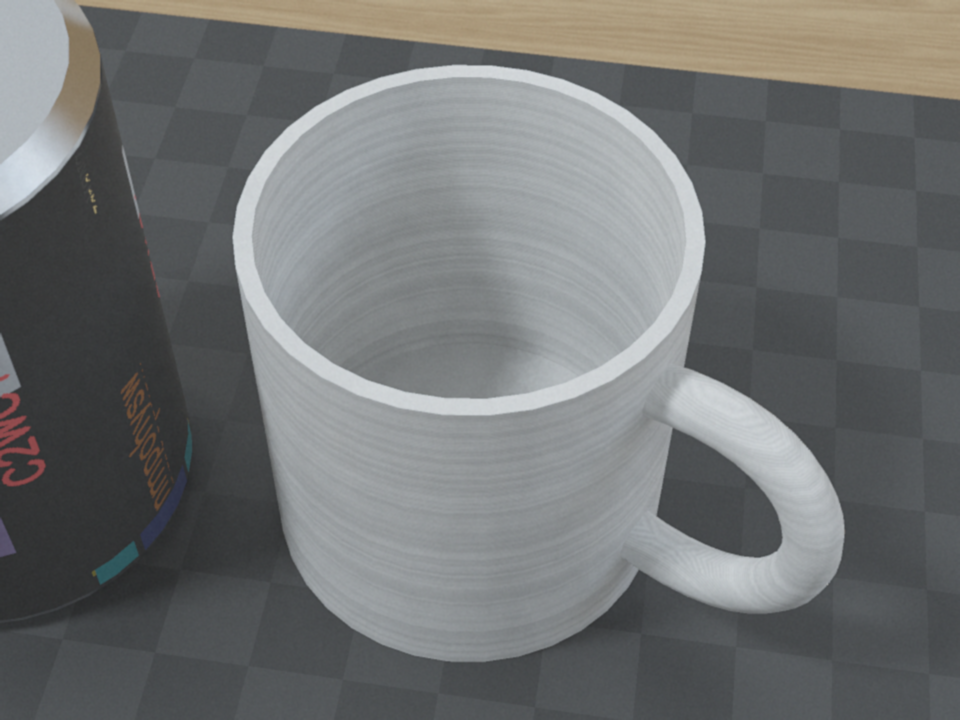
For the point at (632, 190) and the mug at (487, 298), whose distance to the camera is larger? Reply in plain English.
The more distant is the mug at (487, 298).

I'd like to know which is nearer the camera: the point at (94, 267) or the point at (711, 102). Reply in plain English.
The point at (94, 267) is closer.

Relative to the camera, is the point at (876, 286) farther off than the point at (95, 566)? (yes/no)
yes

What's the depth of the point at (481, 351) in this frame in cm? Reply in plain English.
33.6 cm.

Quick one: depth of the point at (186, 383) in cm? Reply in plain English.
33.5 cm or so.

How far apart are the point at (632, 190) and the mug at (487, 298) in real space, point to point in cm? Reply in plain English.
About 5.7 cm.

